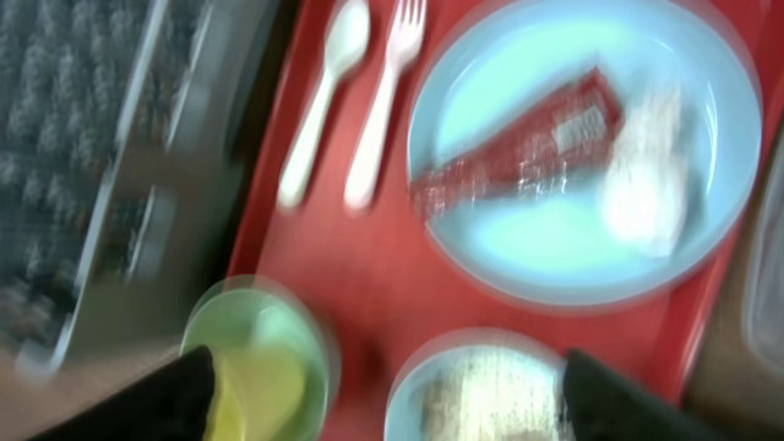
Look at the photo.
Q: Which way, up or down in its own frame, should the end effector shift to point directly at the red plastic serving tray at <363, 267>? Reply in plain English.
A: For pointing at the red plastic serving tray at <363, 267>, the required vertical shift in gripper coordinates is down.
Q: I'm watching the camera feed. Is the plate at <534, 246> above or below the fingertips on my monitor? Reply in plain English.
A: The plate at <534, 246> appears above the fingertips in the camera image.
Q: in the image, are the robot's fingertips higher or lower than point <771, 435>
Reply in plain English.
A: The robot's fingertips are higher in the image.
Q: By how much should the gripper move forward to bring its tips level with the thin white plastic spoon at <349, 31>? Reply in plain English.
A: Approx. 24.5 cm.
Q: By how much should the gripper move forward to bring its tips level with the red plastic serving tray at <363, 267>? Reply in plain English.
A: Approx. 17.3 cm.
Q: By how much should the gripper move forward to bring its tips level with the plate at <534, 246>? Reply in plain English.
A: Approx. 14.6 cm.
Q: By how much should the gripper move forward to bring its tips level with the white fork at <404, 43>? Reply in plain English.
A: Approx. 22.9 cm.
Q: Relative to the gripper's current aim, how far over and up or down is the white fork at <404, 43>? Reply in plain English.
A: Just 1.0 cm to the right and 6.8 cm up.
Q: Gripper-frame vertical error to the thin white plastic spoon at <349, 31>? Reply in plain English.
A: Just 7.6 cm up.
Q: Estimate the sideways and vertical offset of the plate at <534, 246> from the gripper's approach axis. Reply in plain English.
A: The alignment correction needed for the plate at <534, 246> in the tool frame is 9.0 cm to the right and 4.7 cm down.
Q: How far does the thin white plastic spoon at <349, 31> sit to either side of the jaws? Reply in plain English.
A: Approximately 2.9 cm to the left.
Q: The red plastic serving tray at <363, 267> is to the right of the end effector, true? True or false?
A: False.
